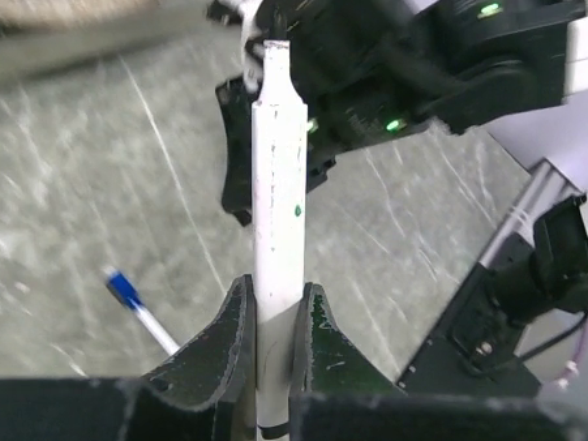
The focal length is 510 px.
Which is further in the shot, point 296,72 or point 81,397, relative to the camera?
point 296,72

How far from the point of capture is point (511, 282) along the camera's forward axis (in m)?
0.513

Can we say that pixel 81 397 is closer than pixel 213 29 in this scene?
Yes

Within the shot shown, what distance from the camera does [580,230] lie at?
0.428m

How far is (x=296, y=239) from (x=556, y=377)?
519 mm

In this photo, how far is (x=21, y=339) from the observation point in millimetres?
342

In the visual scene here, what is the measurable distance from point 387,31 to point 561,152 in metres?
0.566

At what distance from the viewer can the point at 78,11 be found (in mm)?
436

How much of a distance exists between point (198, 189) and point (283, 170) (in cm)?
36.0

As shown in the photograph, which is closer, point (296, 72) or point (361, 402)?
point (361, 402)

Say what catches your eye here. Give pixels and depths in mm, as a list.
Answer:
- slim white-barrelled plastic pen (278,243): 117 mm

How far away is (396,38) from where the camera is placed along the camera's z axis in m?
0.275

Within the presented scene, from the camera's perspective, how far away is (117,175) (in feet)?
1.427

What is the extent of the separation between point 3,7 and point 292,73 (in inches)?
10.38

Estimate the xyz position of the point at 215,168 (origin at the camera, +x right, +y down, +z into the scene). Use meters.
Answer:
(-0.073, -0.048, 0.482)

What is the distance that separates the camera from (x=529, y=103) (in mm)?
280

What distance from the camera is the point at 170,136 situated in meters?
0.478

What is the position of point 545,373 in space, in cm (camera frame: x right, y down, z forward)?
(26.5, 16.1, 52.3)
